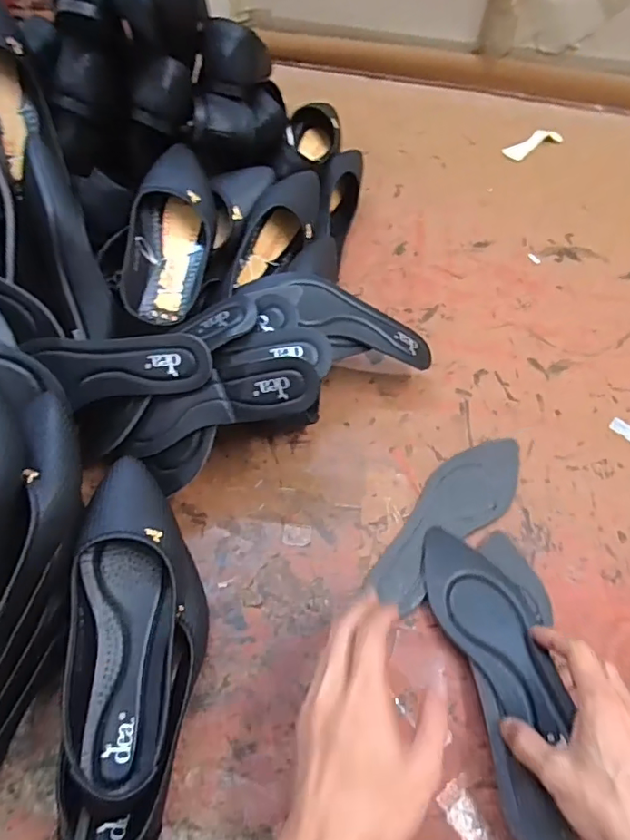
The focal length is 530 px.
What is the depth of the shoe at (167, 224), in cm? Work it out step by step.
Edges: (186, 145), (156, 326)
Real size across the line of sight ≈ 19.5 cm
Apparent size = √((186 − 156)² + (326 − 145)²) = 183 px
Depth = focal length × real size / apparent size = 530 × 19.5 / 183 = 56.5 cm
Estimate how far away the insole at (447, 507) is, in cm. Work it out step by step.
Edges: (516, 443), (375, 593)
Real size across the line of sight ≈ 20.5 cm
Apparent size = √((516 − 375)² + (593 − 443)²) = 206 px
Depth = focal length × real size / apparent size = 530 × 20.5 / 206 = 52.7 cm
